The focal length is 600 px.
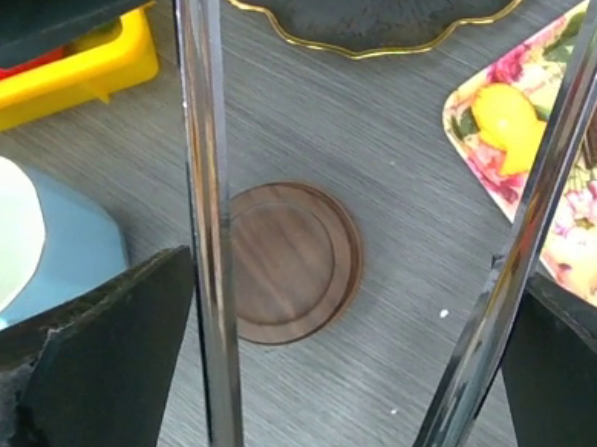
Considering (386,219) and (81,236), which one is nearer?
(81,236)

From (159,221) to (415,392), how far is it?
18.8cm

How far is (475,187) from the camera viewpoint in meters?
0.35

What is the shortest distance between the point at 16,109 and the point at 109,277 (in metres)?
0.13

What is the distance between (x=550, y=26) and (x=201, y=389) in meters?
0.30

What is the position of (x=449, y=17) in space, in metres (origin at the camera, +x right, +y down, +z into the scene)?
(0.088, -0.120, 0.339)

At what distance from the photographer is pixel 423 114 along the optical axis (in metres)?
0.37

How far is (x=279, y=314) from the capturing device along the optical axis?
330 mm

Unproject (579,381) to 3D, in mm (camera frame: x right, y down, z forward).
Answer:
(45, 26, 94)

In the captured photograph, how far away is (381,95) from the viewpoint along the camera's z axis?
1.227 feet

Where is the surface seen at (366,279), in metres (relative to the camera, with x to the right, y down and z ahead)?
(0.041, 0.033, 0.356)

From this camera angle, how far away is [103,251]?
34.1 centimetres

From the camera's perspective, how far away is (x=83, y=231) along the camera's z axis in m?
0.32

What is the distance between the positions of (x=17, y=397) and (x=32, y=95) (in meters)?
0.32

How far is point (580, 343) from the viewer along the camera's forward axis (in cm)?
9.2

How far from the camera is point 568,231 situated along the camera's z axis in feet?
1.10

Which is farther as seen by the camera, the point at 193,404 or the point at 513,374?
the point at 193,404

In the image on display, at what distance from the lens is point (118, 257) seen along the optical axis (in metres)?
0.36

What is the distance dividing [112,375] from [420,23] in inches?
11.58

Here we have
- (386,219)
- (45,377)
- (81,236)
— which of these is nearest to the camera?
(45,377)

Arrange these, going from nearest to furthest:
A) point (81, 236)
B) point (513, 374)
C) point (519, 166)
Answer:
point (513, 374)
point (81, 236)
point (519, 166)

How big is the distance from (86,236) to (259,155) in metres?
0.12

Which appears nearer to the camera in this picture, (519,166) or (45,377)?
(45,377)
